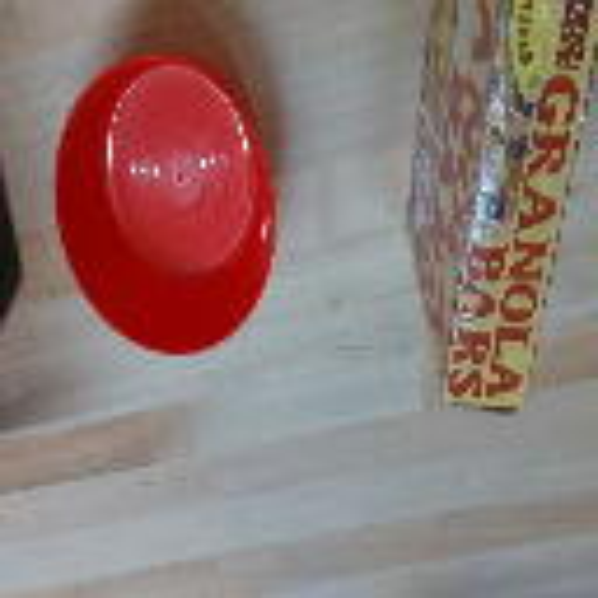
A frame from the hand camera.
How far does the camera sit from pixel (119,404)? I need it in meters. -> Roughly 0.410 m.
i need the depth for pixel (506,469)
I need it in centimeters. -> Roughly 43.6 cm.
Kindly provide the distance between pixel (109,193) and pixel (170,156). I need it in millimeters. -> Roughly 41 mm.
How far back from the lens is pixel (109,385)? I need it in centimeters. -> Roughly 40.5 cm.
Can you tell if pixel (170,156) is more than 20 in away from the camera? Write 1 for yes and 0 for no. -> 0
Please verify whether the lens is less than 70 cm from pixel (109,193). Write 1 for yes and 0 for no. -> 1
